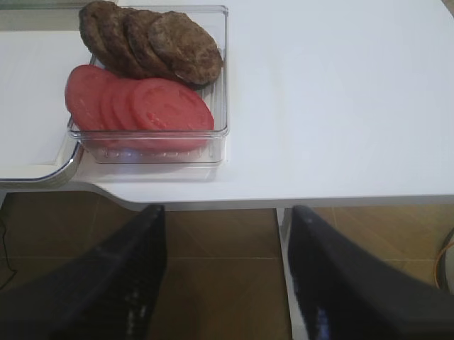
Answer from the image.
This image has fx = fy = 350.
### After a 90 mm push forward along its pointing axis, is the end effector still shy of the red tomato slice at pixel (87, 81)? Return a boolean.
true

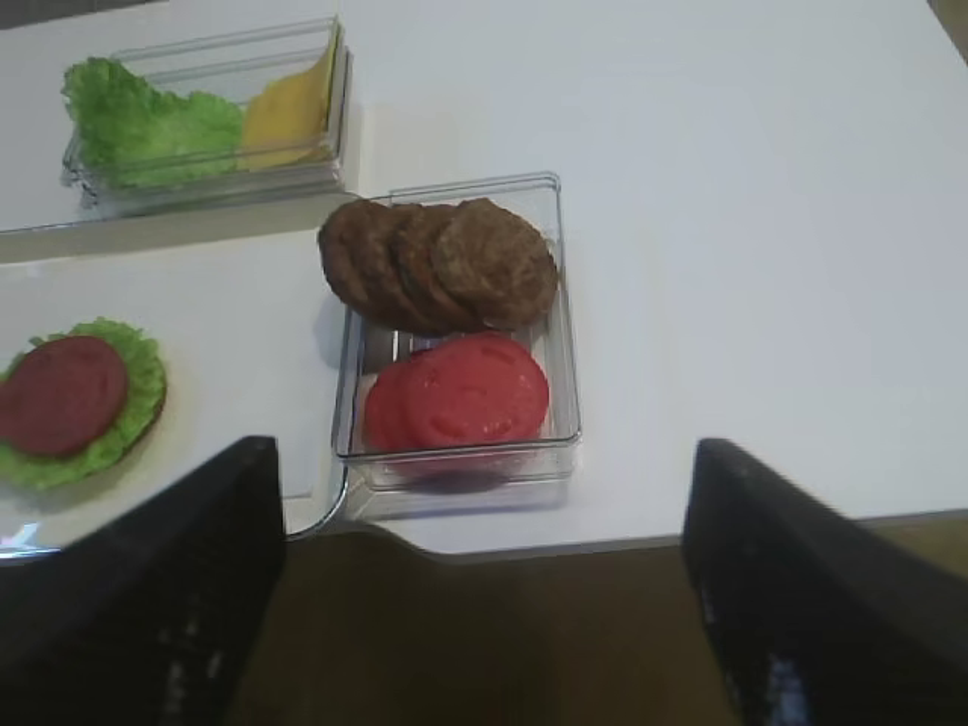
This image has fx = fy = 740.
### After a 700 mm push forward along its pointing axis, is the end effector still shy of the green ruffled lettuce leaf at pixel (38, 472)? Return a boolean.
false

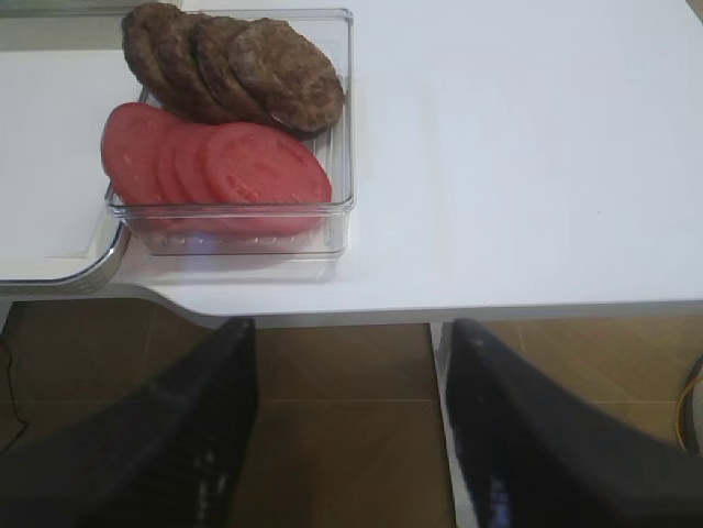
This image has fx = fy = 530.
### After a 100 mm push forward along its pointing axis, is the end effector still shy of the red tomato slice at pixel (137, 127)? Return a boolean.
true

